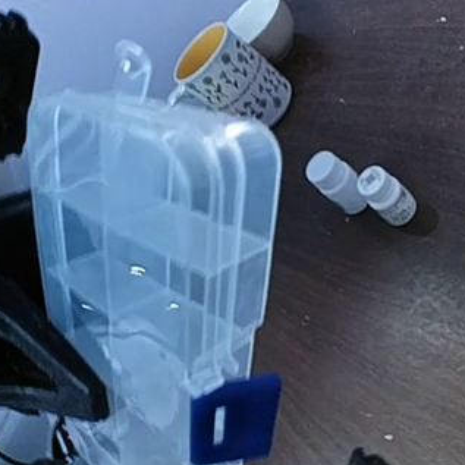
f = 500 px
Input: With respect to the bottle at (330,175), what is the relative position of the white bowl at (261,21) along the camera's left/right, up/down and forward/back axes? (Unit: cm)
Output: Left by 2.3 centimetres; up by 22.7 centimetres; forward by 23.0 centimetres
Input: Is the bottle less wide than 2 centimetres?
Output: No
